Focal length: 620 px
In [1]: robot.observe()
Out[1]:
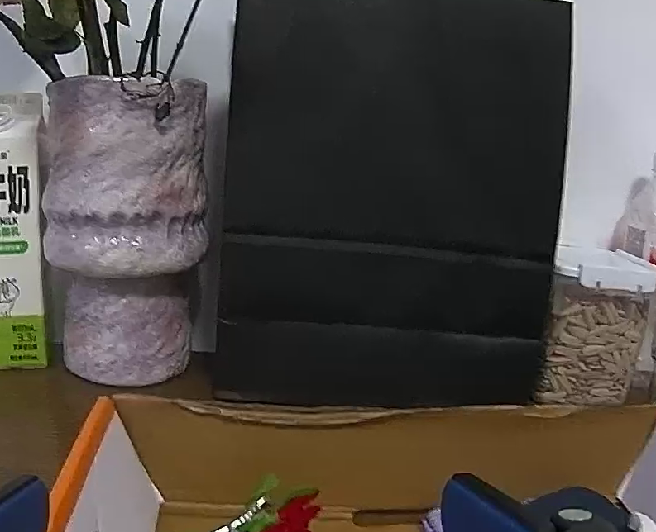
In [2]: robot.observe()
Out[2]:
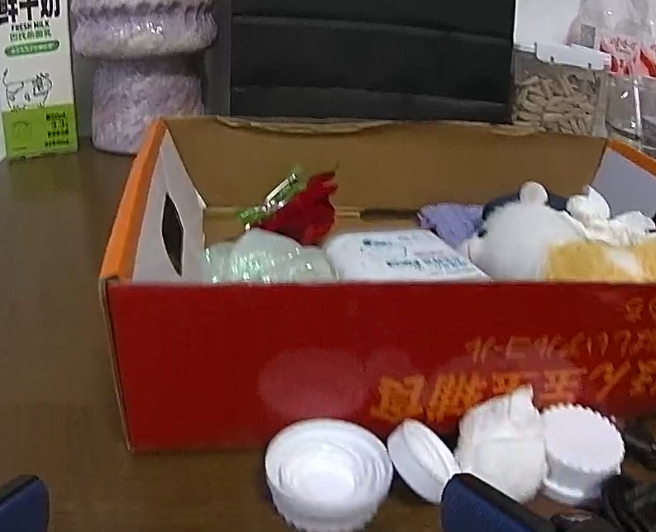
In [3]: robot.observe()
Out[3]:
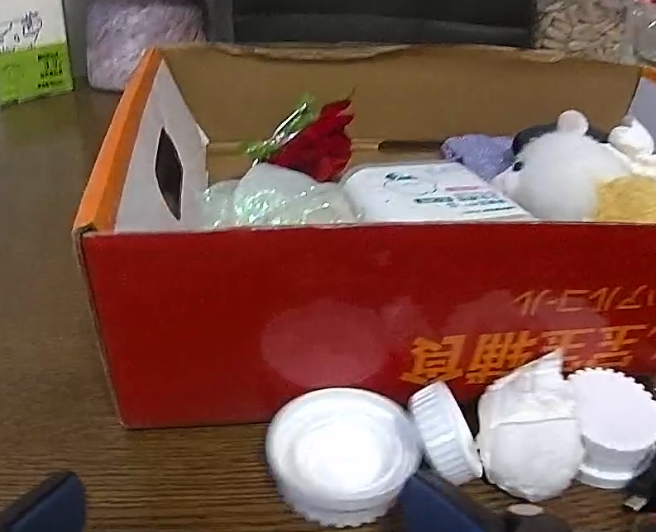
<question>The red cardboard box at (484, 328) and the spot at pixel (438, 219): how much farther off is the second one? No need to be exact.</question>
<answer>36 mm.</answer>
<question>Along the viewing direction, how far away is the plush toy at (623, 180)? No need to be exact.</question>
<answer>225 mm.</answer>
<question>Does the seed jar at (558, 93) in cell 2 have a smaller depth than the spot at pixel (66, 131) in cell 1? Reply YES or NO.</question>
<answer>NO.</answer>
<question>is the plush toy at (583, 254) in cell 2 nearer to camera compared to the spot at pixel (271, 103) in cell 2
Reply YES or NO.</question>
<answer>YES.</answer>
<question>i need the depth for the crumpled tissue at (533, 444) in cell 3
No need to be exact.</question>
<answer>166 mm.</answer>
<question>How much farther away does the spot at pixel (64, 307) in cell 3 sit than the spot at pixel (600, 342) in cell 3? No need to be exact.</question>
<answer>51 mm.</answer>
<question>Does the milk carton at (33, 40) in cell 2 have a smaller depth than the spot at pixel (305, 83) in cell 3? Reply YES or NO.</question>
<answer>NO.</answer>
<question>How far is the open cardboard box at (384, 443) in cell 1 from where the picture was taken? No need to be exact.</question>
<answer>318 mm.</answer>
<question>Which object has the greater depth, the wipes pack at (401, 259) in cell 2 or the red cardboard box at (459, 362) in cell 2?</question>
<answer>The wipes pack.</answer>
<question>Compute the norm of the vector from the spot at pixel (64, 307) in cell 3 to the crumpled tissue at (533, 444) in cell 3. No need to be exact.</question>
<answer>188 mm.</answer>
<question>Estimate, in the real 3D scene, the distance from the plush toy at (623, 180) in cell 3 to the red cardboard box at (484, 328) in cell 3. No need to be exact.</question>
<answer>101 mm.</answer>
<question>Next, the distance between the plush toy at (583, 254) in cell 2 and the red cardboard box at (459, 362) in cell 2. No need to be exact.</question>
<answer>90 mm.</answer>
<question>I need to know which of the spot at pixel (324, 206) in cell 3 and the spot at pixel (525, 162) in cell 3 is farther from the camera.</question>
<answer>The spot at pixel (525, 162) in cell 3.</answer>
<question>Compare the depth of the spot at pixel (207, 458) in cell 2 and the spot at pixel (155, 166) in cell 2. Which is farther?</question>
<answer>The spot at pixel (155, 166) in cell 2.</answer>
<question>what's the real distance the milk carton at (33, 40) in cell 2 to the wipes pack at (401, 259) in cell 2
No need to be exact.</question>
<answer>434 mm.</answer>
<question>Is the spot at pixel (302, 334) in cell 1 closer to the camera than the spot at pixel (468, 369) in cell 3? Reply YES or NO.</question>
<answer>NO.</answer>
